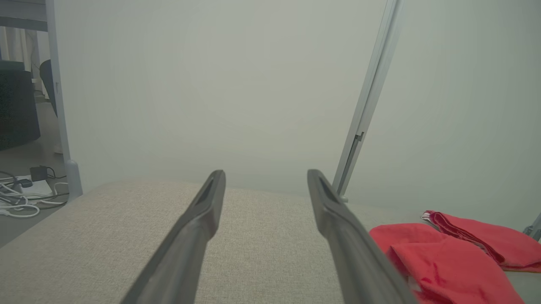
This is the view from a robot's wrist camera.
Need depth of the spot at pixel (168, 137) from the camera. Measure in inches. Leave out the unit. 27.9
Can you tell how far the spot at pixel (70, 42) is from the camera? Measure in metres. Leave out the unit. 0.591
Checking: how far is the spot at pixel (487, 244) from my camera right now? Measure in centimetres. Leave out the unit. 34.2
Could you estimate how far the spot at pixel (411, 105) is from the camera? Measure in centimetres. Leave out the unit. 70.7
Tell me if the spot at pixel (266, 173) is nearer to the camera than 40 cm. no
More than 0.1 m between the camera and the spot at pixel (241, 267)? yes
